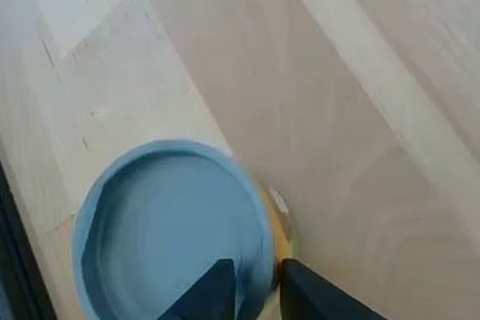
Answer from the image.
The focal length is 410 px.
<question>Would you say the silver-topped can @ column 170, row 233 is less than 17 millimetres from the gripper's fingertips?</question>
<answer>no</answer>
